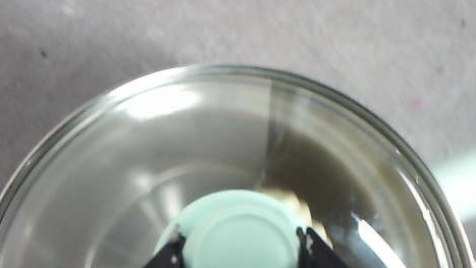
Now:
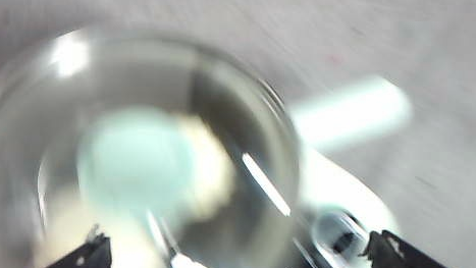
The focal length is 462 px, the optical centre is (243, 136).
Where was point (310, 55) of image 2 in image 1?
[387, 97]
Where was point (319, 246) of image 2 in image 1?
out of view
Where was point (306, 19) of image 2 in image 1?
[380, 56]
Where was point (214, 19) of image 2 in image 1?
[277, 55]
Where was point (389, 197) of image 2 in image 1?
out of view
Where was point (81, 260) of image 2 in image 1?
on the gripper
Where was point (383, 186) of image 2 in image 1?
out of view
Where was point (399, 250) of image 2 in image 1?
on the gripper
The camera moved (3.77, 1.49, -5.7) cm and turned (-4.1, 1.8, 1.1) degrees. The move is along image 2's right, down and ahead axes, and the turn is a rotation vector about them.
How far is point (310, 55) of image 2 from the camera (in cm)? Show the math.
Same point in image 1: (387, 97)
Lens distortion: small
Without the rotation = (387, 97) rotated by (4.1, -1.8, -1.1) degrees = (371, 61)
Parallax in x = 371 - 310 = 61 px
Pixels from centre = 371 - 243 = 128 px
Depth = (focal length · move right - pixels from centre · move ahead) / parallax = (462 · 3.77 - 128 · (-5.7)) / 61 = (1741.74 - (-729.6)) / 61 = 2471.34 / 61 = 40.5 cm
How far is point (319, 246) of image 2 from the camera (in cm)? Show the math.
Same point in image 1: out of view, so can't triangulate
Depth by eye ≈ 29.4 cm
